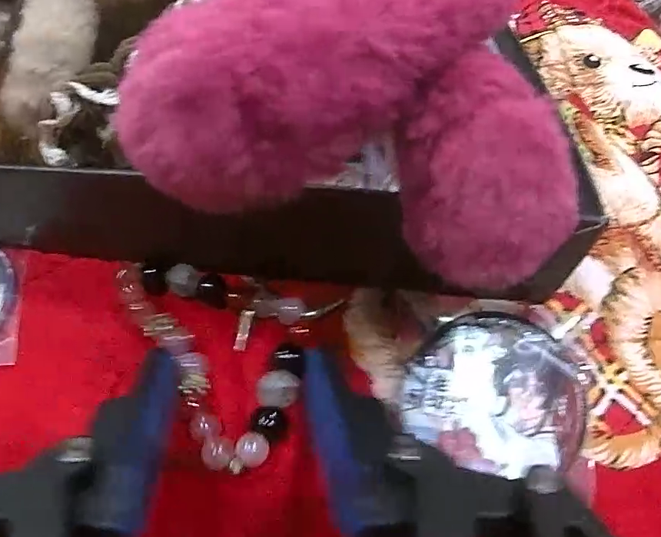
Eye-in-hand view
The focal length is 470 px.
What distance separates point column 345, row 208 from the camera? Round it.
About 0.11 m.
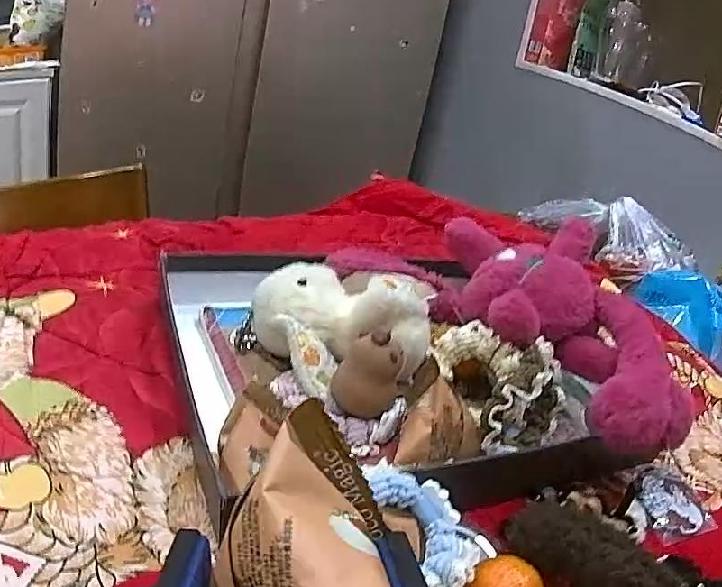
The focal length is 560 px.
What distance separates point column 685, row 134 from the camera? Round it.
About 0.84 m.
